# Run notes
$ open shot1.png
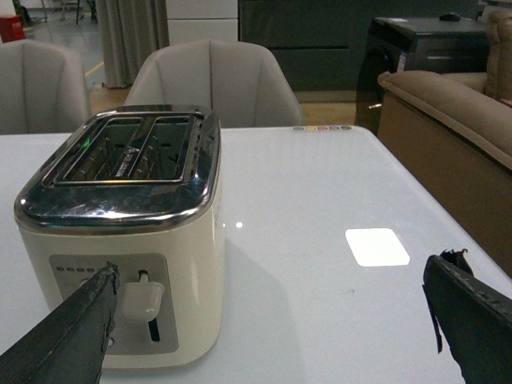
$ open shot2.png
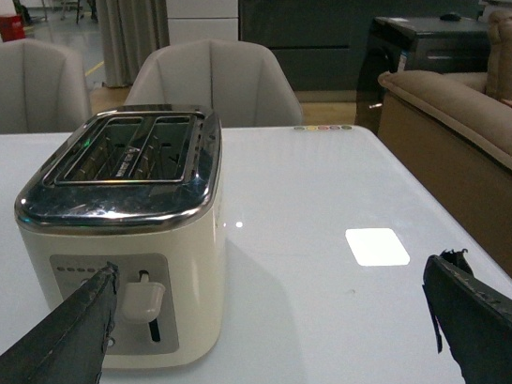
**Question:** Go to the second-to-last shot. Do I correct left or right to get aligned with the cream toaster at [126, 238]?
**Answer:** left

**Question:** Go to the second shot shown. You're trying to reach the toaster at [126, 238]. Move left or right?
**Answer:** left

